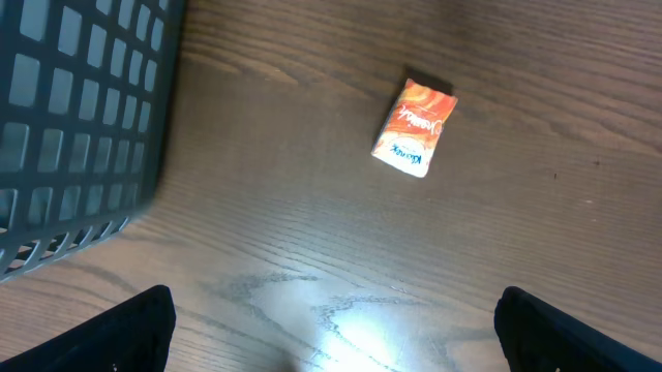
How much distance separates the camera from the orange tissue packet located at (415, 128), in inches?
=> 11 in
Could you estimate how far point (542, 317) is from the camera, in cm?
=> 7 cm
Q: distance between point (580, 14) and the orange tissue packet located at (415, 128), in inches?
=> 7 in
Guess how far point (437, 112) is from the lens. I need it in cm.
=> 28 cm
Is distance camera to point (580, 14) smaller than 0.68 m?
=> yep
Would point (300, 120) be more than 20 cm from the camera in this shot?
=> yep
